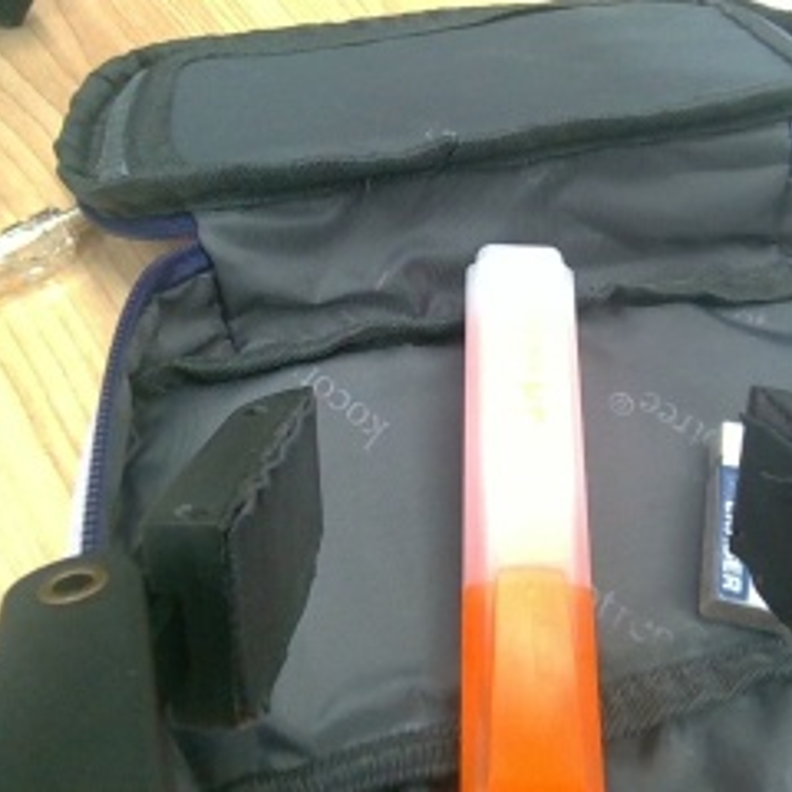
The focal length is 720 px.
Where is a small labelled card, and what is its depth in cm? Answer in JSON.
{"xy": [734, 602], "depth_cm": 13.9}
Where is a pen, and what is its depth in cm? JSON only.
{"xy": [18, 255], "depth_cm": 18.6}
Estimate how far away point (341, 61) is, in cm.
21.6
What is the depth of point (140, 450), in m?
0.16
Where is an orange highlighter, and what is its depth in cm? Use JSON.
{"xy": [529, 750], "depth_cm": 11.8}
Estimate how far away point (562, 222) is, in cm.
19.0
